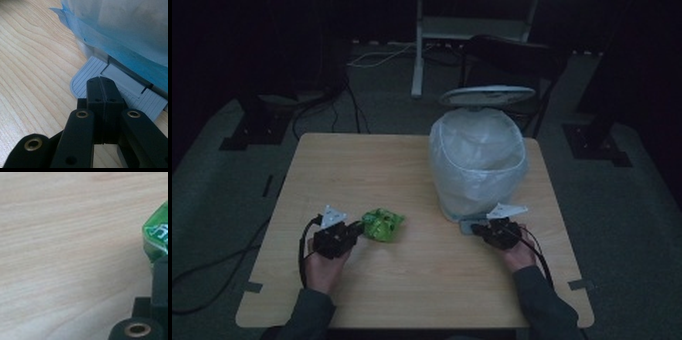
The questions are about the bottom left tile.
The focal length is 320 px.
The z-distance from the camera to point <158, 261> is 0.10 meters.
Straight-line distance, point <158, 261> to point <67, 273>: 0.09 meters.
In camera coordinates, point <67, 273> has a depth of 0.18 meters.
The camera sees point <105, 227> at a depth of 0.20 meters.
The camera's distance to point <86, 216> comes out to 0.21 meters.
